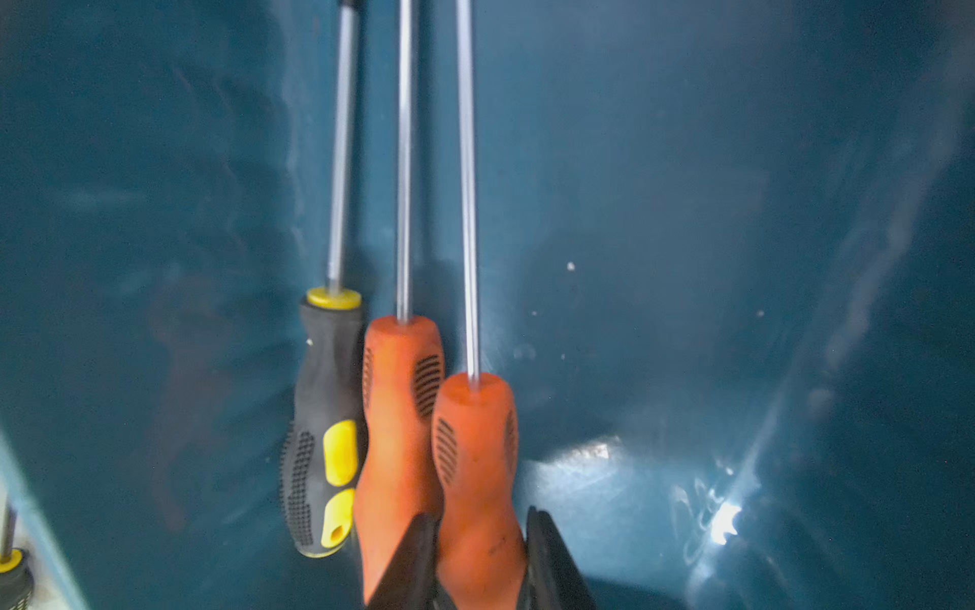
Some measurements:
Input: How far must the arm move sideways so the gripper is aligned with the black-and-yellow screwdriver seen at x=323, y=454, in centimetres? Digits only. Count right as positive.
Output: -4.7
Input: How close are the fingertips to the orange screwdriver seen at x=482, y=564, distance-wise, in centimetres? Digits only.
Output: 2.4
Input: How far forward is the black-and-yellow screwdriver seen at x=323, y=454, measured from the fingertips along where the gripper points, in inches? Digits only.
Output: 0.4
